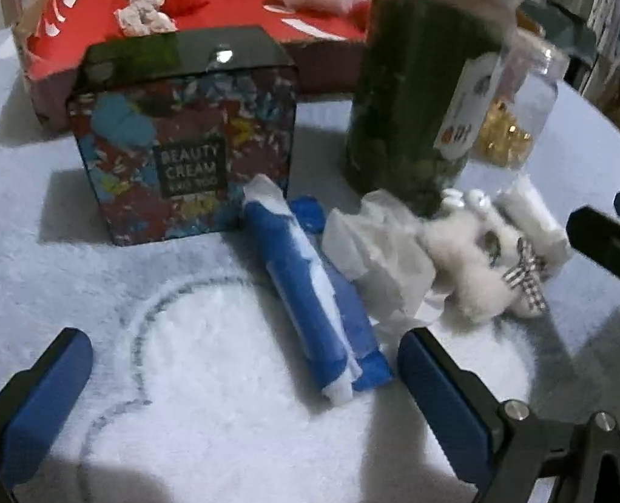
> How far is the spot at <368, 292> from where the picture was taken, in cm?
11.7 cm from the camera.
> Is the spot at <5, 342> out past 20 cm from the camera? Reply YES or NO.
NO
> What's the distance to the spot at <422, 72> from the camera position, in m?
Maybe 0.113 m.
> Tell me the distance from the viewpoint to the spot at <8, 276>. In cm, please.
The camera is 10.3 cm from the spot at <8, 276>.
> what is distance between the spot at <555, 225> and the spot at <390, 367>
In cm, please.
Looks like 10.6 cm.
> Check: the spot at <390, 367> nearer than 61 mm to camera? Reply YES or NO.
NO
